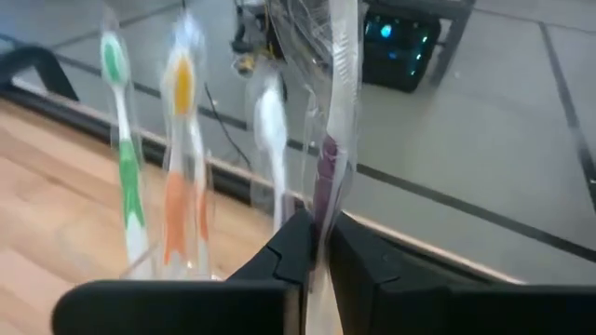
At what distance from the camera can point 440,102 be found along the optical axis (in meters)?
2.14

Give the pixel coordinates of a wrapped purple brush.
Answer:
[328, 167]

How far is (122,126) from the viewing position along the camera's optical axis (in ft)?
0.66

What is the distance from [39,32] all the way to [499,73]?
385.5cm

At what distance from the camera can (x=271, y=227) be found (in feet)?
0.94

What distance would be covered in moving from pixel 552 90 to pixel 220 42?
2.77 metres

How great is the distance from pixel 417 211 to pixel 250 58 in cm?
172.3

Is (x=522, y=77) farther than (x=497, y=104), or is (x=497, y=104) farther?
(x=522, y=77)

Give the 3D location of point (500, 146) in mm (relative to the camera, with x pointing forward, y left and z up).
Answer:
(1830, -1250, 142)

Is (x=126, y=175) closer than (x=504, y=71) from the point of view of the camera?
Yes

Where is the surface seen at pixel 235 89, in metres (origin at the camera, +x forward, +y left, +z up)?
(2.044, 0.412, 0.542)

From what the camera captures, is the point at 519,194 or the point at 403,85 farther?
the point at 403,85

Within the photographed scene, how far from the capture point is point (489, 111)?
2119 mm

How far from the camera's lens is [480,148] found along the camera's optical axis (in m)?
1.81

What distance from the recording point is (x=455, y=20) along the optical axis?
2039 millimetres

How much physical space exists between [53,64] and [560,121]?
276.0 cm

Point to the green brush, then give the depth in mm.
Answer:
[122,140], 203 mm

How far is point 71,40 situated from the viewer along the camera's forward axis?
2.44 metres

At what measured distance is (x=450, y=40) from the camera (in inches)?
84.24
